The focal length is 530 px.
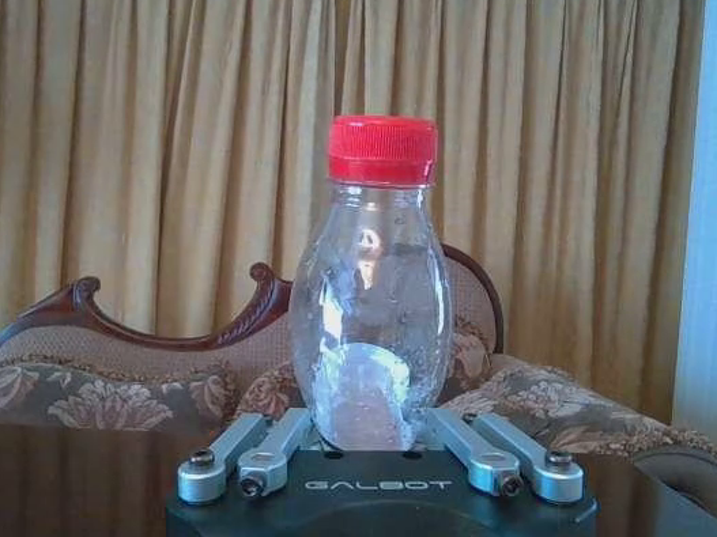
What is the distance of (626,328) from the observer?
243.9 cm

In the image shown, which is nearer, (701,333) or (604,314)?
(701,333)

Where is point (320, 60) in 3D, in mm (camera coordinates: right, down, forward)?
(-161, -875, 2252)

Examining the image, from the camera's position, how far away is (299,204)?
223.6cm

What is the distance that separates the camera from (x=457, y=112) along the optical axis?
2.357m

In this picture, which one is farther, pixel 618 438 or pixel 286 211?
pixel 286 211

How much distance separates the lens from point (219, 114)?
7.351ft

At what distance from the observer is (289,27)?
2.253 meters

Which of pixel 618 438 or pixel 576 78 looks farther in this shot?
pixel 576 78

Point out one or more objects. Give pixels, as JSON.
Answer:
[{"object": "bottle", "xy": [369, 301]}]

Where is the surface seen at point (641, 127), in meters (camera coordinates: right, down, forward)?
(1.258, -0.630, 2.431)

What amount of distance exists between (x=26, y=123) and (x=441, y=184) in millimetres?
1759

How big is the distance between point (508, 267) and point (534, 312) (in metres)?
0.246

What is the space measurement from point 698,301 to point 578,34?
4.168 ft

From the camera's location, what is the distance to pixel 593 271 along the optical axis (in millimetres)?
2351

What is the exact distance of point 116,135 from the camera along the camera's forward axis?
220.8 centimetres

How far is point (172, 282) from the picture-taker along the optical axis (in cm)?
225.1

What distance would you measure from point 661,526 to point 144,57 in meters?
2.367
